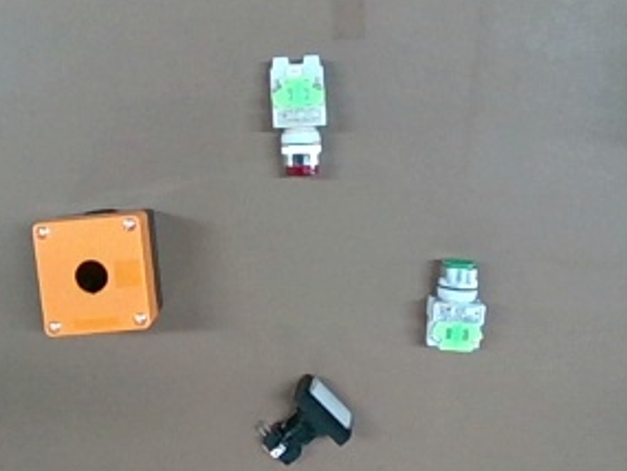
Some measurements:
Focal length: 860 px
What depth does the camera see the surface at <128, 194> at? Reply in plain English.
Somewhere near 0.614 m.
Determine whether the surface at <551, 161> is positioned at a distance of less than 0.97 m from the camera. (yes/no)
Yes
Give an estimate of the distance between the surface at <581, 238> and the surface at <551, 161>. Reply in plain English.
It's about 0.062 m.
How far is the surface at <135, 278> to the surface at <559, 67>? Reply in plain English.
0.335 m or so.
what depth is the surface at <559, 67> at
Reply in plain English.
The depth is 0.616 m.
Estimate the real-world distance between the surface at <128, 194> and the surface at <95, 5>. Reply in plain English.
roughly 0.135 m
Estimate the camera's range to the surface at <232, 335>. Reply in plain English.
It's roughly 0.629 m from the lens.
